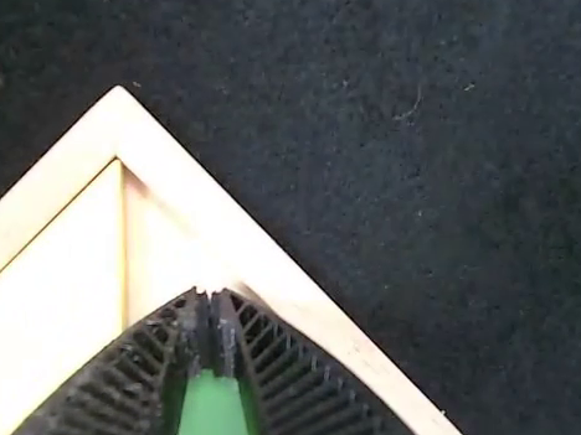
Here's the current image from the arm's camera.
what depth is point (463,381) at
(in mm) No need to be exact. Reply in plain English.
Estimated at 143 mm.

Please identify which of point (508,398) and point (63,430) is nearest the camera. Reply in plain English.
Point (63,430) is nearer the lens.

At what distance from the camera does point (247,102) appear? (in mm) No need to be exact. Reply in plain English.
That's 123 mm.

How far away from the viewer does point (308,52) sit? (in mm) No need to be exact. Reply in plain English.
It's about 123 mm away.

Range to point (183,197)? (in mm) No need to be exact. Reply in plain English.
119 mm, roughly.

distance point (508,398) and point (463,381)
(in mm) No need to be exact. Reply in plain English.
Around 13 mm, point to point.

